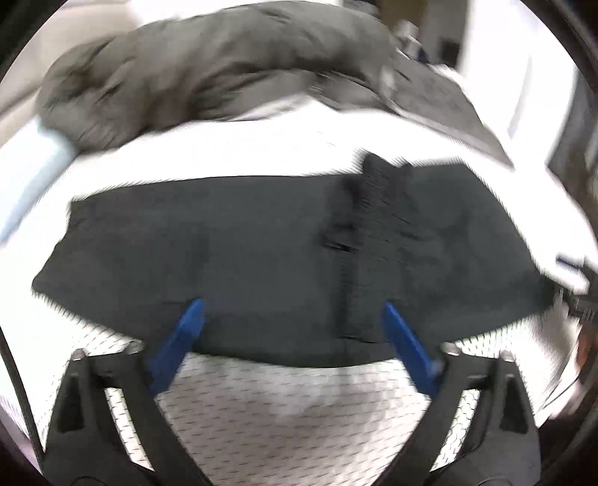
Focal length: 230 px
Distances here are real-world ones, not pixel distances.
distance between point column 404, row 101 and point column 371, row 404 ... 72 centimetres
distance between point column 378, row 430 and point column 181, row 72 ... 61 centimetres
distance between point column 115, row 344 and point column 132, row 355 ... 11 centimetres
farther one between point column 328, row 148 and point column 371, row 404 ... point column 328, row 148
depth to point column 404, row 101 ... 54 centimetres
farther target (point column 181, row 72, point column 115, row 344) ... point column 181, row 72
